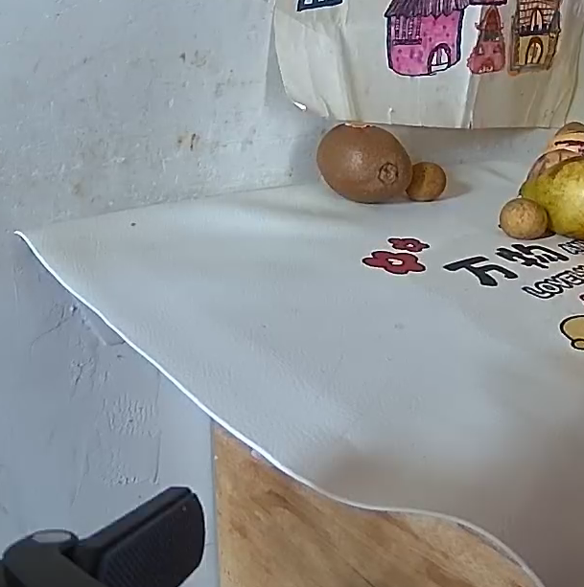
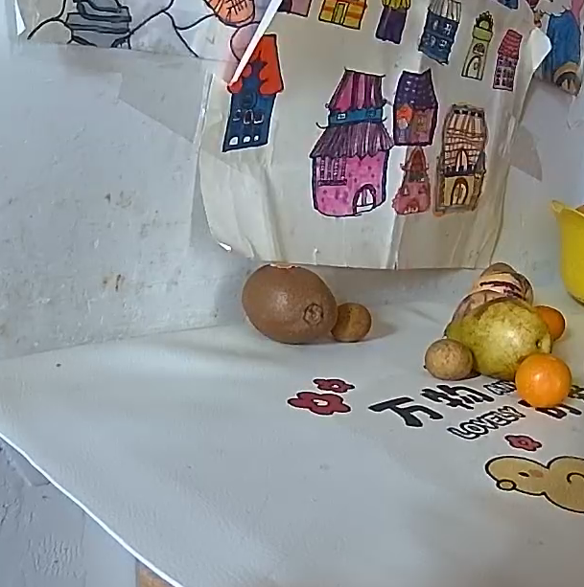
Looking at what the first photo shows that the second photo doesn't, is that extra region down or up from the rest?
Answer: Down.
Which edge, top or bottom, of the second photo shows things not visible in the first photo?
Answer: Top.
